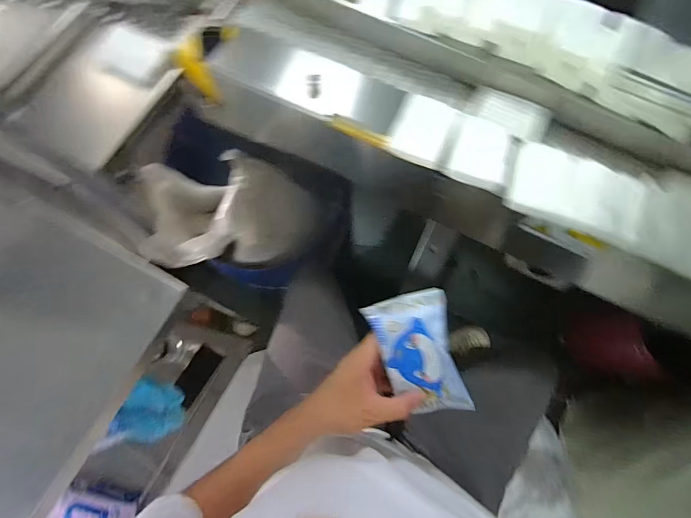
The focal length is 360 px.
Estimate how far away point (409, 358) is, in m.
0.391
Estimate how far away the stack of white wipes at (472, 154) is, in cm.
50.0
